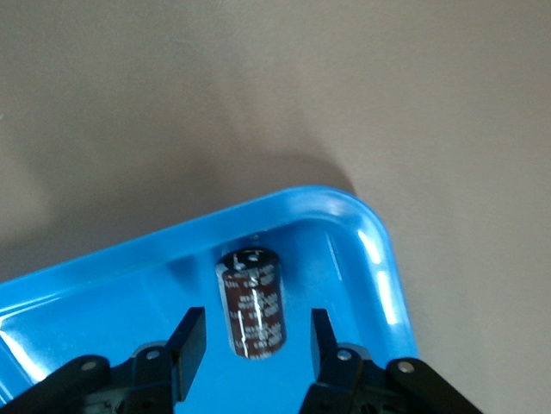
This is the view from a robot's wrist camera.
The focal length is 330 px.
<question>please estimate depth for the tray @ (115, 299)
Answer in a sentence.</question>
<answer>The camera's distance to the tray @ (115, 299) comes out to 181 mm.</answer>
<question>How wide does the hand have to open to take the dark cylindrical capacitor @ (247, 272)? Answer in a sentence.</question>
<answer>The true width of the dark cylindrical capacitor @ (247, 272) is 27 mm.</answer>
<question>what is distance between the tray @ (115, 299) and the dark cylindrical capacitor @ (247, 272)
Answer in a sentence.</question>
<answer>As the crow flies, the tray @ (115, 299) to the dark cylindrical capacitor @ (247, 272) is 84 mm.</answer>
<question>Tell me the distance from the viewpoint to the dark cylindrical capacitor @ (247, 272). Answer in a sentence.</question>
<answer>From the lens, the dark cylindrical capacitor @ (247, 272) is about 150 mm away.</answer>
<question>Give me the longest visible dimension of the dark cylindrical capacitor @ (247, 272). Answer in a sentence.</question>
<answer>Lengthwise, the dark cylindrical capacitor @ (247, 272) comes in at around 53 mm.</answer>
